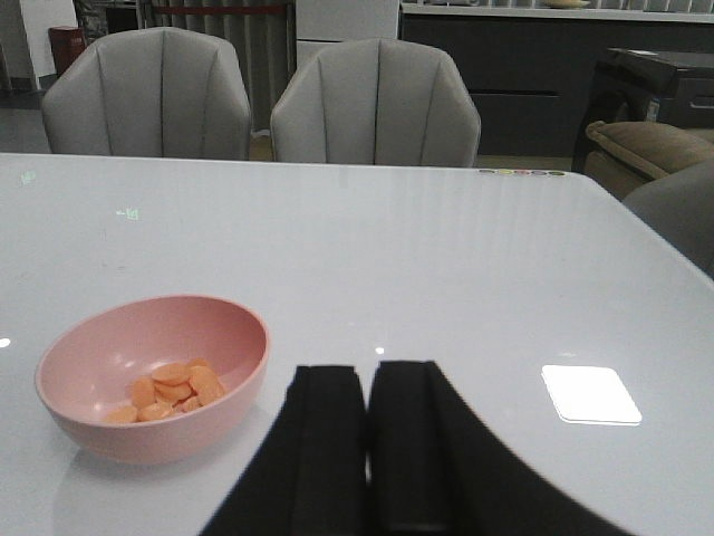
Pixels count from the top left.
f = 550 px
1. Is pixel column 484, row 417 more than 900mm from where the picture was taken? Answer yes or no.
No.
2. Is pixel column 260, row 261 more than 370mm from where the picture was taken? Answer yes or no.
Yes.
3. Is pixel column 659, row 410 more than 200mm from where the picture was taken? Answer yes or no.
Yes.
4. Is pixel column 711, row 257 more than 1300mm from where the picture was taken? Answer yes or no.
No.
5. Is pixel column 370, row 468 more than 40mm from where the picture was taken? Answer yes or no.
Yes.
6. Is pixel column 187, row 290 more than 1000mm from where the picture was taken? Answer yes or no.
No.
